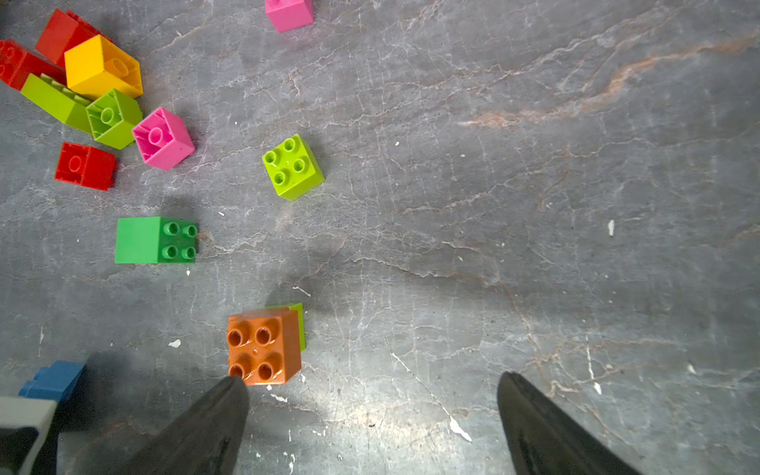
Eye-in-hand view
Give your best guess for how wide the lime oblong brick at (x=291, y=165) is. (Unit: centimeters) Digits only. 3.3
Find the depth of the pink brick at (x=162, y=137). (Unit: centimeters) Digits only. 20.9
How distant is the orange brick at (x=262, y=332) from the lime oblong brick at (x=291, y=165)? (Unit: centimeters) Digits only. 10.5
